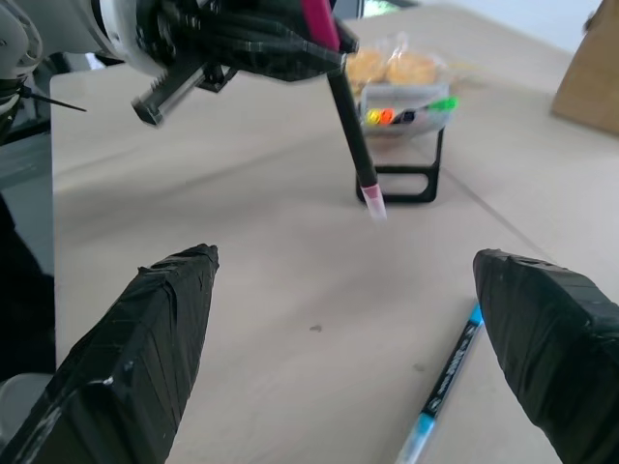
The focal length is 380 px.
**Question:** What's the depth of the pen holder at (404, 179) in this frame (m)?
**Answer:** 0.383 m or so.

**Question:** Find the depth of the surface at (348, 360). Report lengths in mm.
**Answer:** The camera is 259 mm from the surface at (348, 360).

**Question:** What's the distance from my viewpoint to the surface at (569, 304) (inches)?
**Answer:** Maybe 2.6 in.

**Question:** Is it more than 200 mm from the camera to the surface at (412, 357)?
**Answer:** yes

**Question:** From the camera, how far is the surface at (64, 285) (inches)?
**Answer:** It's about 12.2 in away.

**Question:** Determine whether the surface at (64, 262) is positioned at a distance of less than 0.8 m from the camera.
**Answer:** yes

